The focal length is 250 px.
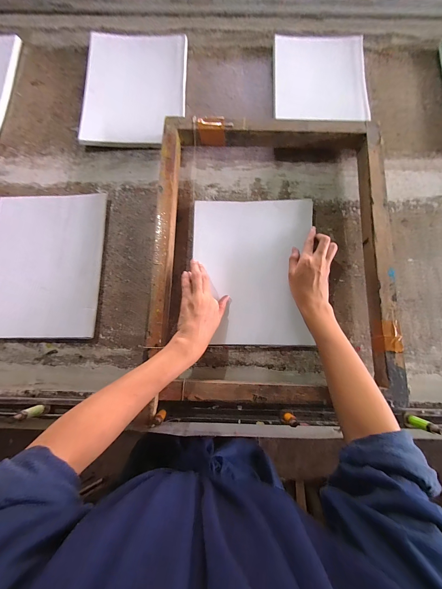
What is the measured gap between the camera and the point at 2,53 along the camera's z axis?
59.5cm

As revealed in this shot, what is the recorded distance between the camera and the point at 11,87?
0.58 m

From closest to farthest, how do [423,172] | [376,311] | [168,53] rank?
1. [376,311]
2. [423,172]
3. [168,53]

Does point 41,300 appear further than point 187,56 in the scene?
No

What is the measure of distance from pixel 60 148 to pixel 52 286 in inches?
11.82

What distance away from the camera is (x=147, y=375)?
327 millimetres

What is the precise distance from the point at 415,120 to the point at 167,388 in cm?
72.4

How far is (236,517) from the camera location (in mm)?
211

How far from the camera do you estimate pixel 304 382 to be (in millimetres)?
419

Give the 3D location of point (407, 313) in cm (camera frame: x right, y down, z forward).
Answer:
(33.3, 3.5, 43.9)

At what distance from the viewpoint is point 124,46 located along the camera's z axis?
1.832ft

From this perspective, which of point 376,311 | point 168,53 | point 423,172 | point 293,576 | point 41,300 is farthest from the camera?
point 168,53

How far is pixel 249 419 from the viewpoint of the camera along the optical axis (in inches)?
14.79

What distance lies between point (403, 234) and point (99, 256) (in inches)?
22.41

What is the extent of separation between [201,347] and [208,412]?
0.337 feet

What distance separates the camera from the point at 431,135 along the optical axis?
1.721ft

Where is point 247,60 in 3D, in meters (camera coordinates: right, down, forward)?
(0.060, -0.521, 0.581)

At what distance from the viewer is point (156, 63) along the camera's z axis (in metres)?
0.56

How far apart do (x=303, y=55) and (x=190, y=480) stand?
2.660ft

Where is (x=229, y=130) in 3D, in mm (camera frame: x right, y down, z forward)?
(17, -306, 482)

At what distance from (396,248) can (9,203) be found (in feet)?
2.42

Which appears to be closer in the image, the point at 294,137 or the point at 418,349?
the point at 418,349

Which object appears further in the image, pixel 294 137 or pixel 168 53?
pixel 168 53
